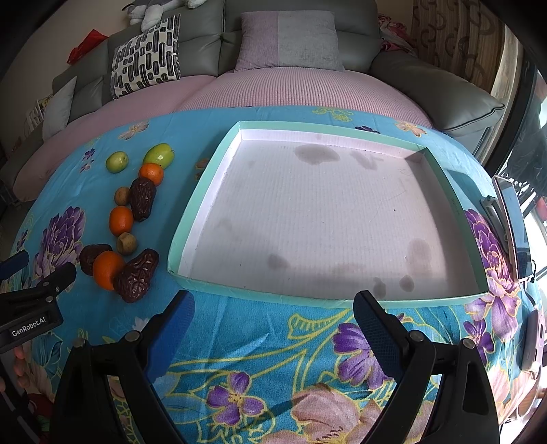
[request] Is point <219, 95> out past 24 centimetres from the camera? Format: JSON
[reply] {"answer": true}
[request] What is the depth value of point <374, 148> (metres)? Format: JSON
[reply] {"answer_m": 0.260}
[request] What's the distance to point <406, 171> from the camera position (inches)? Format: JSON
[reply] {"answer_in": 9.5}
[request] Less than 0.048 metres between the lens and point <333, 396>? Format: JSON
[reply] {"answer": false}
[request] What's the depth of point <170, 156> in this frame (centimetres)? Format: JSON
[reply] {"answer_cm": 26.2}
